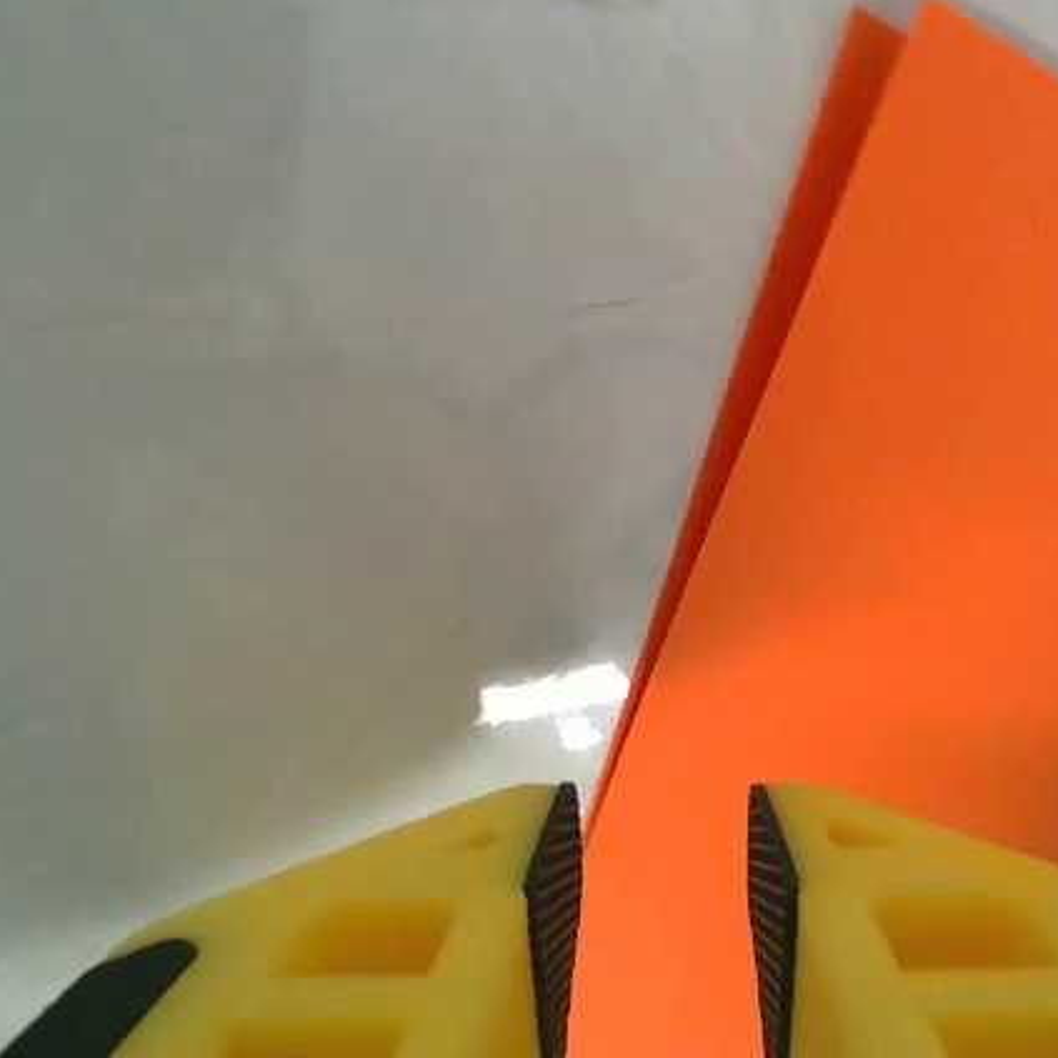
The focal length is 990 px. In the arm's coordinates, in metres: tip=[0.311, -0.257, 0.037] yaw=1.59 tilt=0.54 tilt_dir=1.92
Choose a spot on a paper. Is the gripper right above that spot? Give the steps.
Paper: at (1019, 508)
Going straight down, the gripper lands at: (576, 737)
Error right in the picture ~ 0.063 m
Error up in the picture ~ 0.017 m
Picture right, in the arm's axes = (cos(yaw), sin(yaw)) = (cos(1.59), sin(1.59)) = (-0.019, 1.000)
Picture up, in the arm's axes = (-sin(yaw), cos(yaw)) = (-1.000, -0.019)
Move = error right * picture right + error up * picture up = 0.063 * (-0.019, 1.000) + 0.017 * (-1.000, -0.019) = (-0.018, 0.063) m
Target = tip + move = (0.311, -0.257) + (-0.018, 0.063) = (0.293, -0.194) m
Distance to move = sqrt((-0.018)**2 + 0.063**2) = 0.066 m
Lined up (within 0.02 m)? 0.066 >= 0.02, so no
